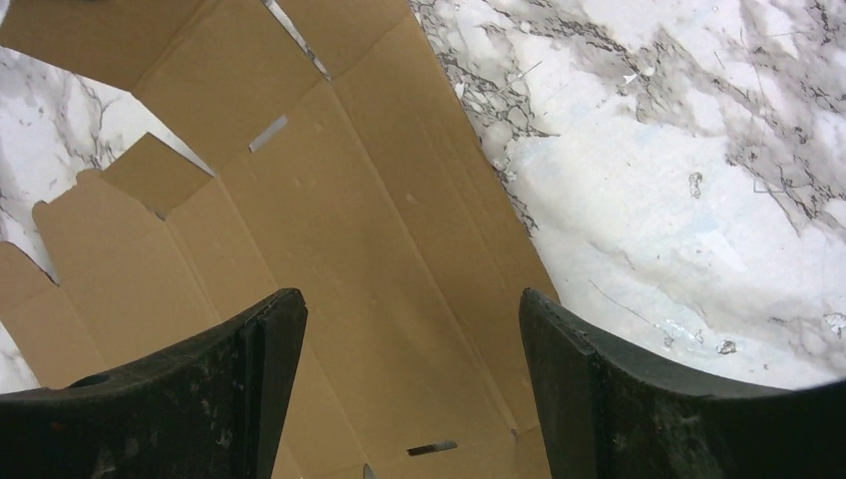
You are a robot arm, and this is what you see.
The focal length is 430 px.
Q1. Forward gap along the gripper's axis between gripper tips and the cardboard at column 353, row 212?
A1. 2.4 in

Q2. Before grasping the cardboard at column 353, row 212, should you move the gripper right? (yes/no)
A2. no

